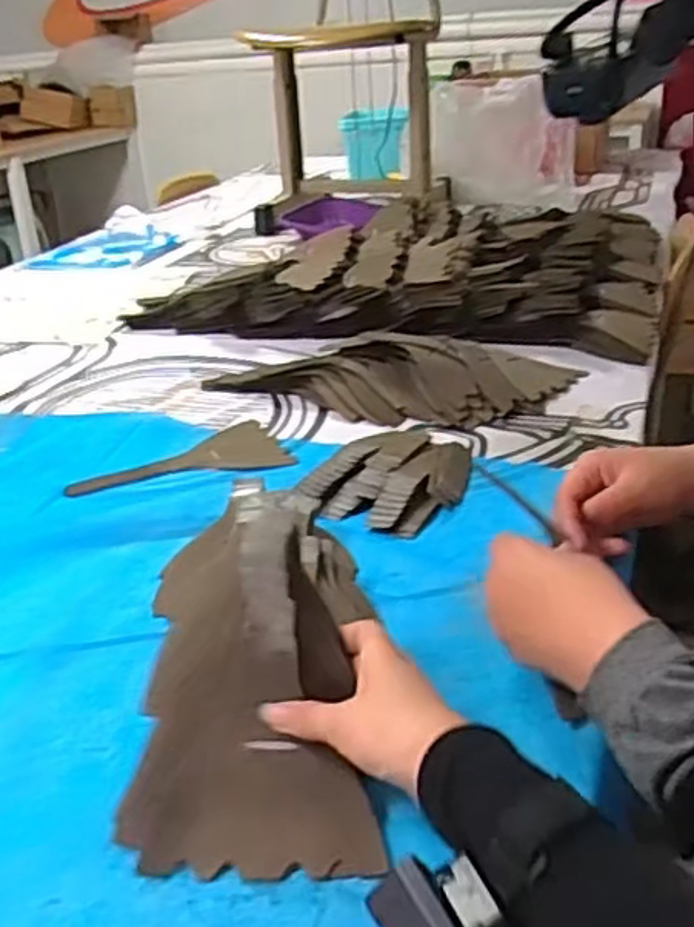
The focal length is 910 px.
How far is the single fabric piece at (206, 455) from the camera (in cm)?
89.2
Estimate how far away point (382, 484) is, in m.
0.813
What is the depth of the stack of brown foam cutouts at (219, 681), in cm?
51.8
